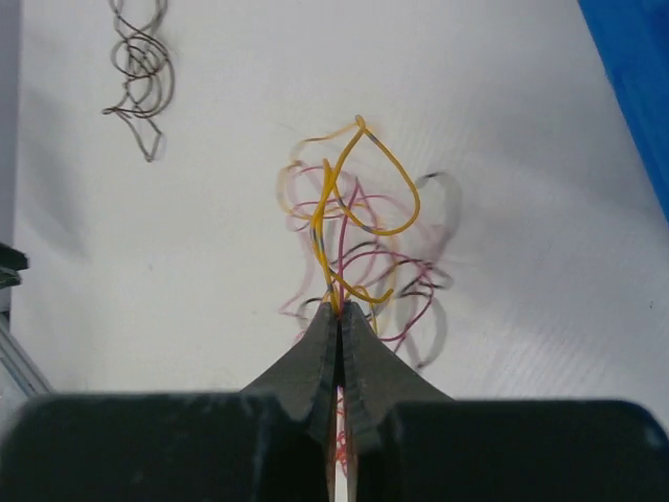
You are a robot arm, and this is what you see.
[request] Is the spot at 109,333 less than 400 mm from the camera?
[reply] no
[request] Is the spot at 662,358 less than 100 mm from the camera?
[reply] no
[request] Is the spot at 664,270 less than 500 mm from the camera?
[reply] yes
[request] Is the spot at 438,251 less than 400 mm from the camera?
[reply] yes
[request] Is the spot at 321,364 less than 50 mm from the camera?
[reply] no
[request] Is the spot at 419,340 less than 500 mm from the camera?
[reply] yes
